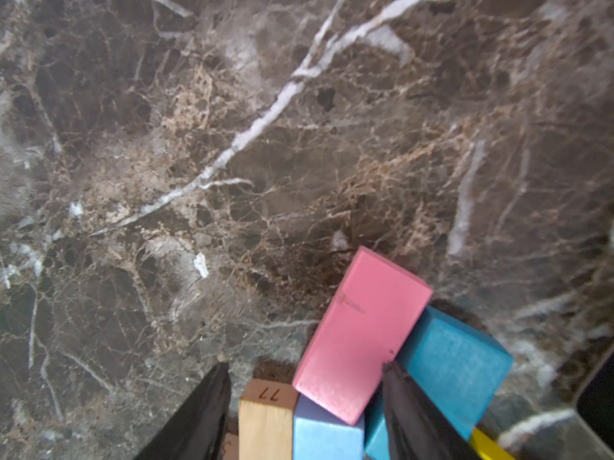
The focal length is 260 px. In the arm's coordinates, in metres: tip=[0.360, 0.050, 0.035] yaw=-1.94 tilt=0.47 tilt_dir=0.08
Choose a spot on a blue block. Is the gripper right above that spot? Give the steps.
Blue block: pixel (325, 434)
Spot straight below the gripper: (311, 363)
Offset right in the picture ≈ 0.005 m
Offset up in the picture ≈ -0.029 m
Picture right, in the arm's axes = (cos(yaw), sin(yaw)) = (cos(-1.94), sin(-1.94)) = (-0.361, -0.933)
Picture up, in the arm's axes = (-sin(yaw), cos(yaw)) = (0.933, -0.361)
Move = offset right × picture right + offset up × picture up = 0.005 × (-0.361, -0.933) + (-0.029) × (0.933, -0.361) = (-0.029, 0.006) m
Target = tip + move = (0.360, 0.050) + (-0.029, 0.006) = (0.331, 0.056) m
Distance to move = √((-0.029)² + 0.006²) = 0.030 m
Lined up (within 0.02 m)? 0.030 ≥ 0.02, so no
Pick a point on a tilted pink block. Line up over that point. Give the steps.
Tilted pink block: pixel (362, 334)
Spot straight below the gripper: (311, 363)
Offset right in the picture ≈ 0.020 m
Offset up in the picture ≈ 0.013 m
Picture right, in the arm's axes = (cos(yaw), sin(yaw)) = (cos(-1.94), sin(-1.94)) = (-0.361, -0.933)
Picture up, in the arm's axes = (-sin(yaw), cos(yaw)) = (0.933, -0.361)
Move = offset right × picture right + offset up × picture up = 0.020 × (-0.361, -0.933) + 0.013 × (0.933, -0.361) = (0.005, -0.023) m
Target = tip + move = (0.360, 0.050) + (0.005, -0.023) = (0.365, 0.027) m
Distance to move = √(0.005² + (-0.023)²) = 0.024 m
Lined up before moving (within 0.02 m)? 0.024 ≥ 0.02, so no
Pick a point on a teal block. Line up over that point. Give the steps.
Teal block: pixel (454, 363)
Spot straight below the gripper: (311, 363)
Offset right in the picture ≈ 0.052 m
Offset up in the picture ≈ 0.007 m
Picture right, in the arm's axes = (cos(yaw), sin(yaw)) = (cos(-1.94), sin(-1.94)) = (-0.361, -0.933)
Picture up, in the arm's axes = (-sin(yaw), cos(yaw)) = (0.933, -0.361)
Move = offset right × picture right + offset up × picture up = 0.052 × (-0.361, -0.933) + 0.007 × (0.933, -0.361) = (-0.012, -0.051) m
Target = tip + move = (0.360, 0.050) + (-0.012, -0.051) = (0.348, -0.001) m
Distance to move = √((-0.012)² + (-0.051)²) = 0.052 m
Lined up before moving (within 0.02 m)? 0.052 ≥ 0.02, so no
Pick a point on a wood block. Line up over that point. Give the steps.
Wood block: pixel (266, 422)
Spot straight below the gripper: (311, 363)
Offset right in the picture ≈ -0.020 m
Offset up in the picture ≈ -0.028 m
Picture right, in the arm's axes = (cos(yaw), sin(yaw)) = (cos(-1.94), sin(-1.94)) = (-0.361, -0.933)
Picture up, in the arm's axes = (-sin(yaw), cos(yaw)) = (0.933, -0.361)
Move = offset right × picture right + offset up × picture up = -0.020 × (-0.361, -0.933) + (-0.028) × (0.933, -0.361) = (-0.019, 0.029) m
Target = tip + move = (0.360, 0.050) + (-0.019, 0.029) = (0.341, 0.079) m
Distance to move = √((-0.019)² + 0.029²) = 0.035 m
Lined up before moving (within 0.02 m)? 0.035 ≥ 0.02, so no
